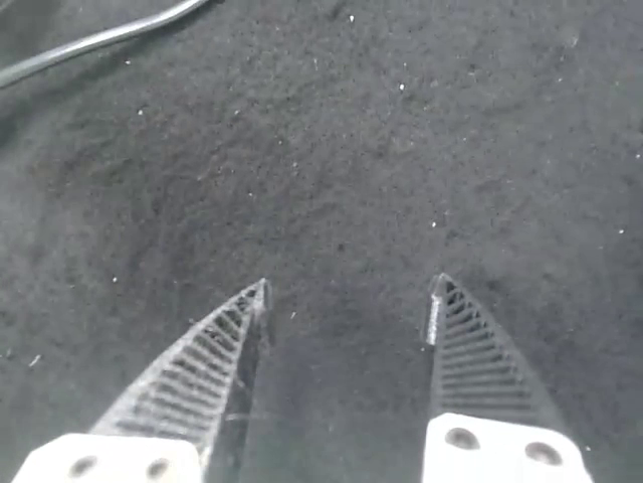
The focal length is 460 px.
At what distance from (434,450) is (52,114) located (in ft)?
0.502

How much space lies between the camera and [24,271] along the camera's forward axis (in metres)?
0.151

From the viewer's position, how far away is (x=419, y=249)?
0.476 ft

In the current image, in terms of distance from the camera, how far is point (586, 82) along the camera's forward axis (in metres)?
0.146

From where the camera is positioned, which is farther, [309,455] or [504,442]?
[309,455]

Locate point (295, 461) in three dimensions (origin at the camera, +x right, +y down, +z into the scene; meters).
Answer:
(-0.006, 0.070, 0.142)

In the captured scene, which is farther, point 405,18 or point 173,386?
point 405,18

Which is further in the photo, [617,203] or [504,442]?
[617,203]

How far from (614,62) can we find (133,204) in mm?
162

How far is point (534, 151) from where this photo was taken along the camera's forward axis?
5.73 inches

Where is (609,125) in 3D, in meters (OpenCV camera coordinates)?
(0.093, -0.035, 0.145)

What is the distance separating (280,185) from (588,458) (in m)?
0.126

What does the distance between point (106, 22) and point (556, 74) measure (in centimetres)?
14.9

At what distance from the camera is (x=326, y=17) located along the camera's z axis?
0.152 meters

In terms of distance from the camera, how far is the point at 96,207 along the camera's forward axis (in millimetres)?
151

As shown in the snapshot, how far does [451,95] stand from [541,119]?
29mm

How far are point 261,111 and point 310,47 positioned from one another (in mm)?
27

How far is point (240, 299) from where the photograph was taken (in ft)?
0.390

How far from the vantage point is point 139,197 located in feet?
0.494

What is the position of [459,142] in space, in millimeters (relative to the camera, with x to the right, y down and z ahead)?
(46, -30, 147)

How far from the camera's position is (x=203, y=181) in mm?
150
